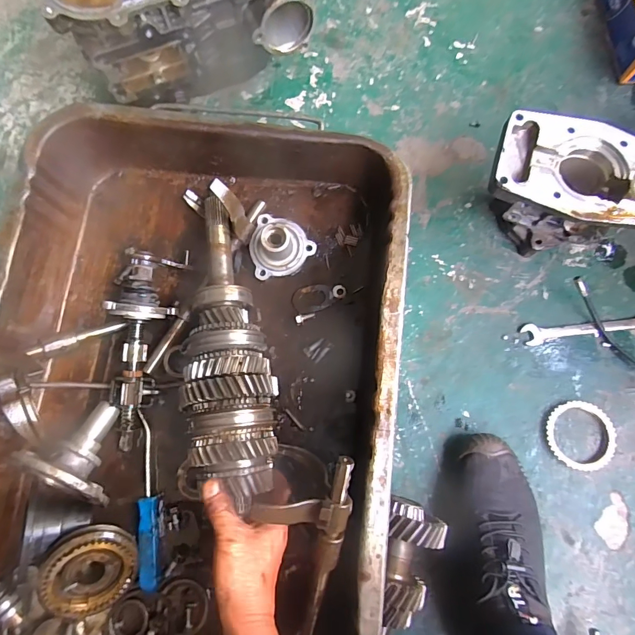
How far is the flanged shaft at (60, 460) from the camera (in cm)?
44.6
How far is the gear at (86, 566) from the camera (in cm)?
42.8
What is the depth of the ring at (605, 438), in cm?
47.5
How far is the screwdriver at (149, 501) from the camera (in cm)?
46.2
